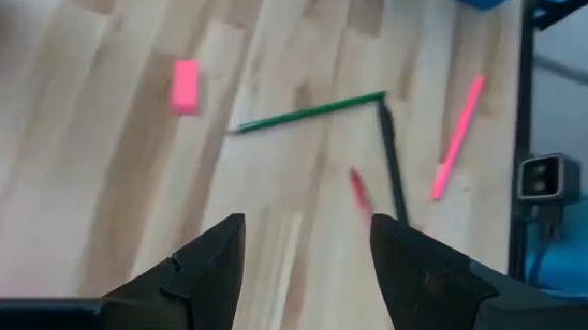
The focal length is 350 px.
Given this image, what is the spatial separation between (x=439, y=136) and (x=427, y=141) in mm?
17

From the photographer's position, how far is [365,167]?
1.144 feet

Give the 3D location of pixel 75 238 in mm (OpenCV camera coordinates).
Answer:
(-175, 59, 270)

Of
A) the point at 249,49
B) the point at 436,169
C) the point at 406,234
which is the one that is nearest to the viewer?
the point at 406,234

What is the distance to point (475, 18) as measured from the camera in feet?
1.41

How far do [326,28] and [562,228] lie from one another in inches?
12.52

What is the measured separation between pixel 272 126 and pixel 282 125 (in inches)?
0.42

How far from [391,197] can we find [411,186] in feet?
0.09

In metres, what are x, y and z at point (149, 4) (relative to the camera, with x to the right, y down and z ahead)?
(-0.138, -0.153, 0.327)

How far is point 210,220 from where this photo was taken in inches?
11.82

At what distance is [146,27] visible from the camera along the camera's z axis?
1.056ft

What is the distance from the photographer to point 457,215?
1.195ft

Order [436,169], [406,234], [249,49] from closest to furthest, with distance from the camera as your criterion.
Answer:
[406,234]
[249,49]
[436,169]

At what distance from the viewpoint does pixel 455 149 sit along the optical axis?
1.236 ft

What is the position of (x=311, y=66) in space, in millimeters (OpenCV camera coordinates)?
(18, -100, 358)

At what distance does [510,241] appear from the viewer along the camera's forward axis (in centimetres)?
37.4

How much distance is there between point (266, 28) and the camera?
35.4 centimetres

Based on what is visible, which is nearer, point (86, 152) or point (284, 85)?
point (86, 152)

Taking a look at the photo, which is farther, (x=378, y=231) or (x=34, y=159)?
(x=34, y=159)

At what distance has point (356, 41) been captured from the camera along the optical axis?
0.38 m

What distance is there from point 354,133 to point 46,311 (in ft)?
1.10

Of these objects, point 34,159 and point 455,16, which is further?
point 455,16

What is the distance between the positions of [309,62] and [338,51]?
3.6 centimetres
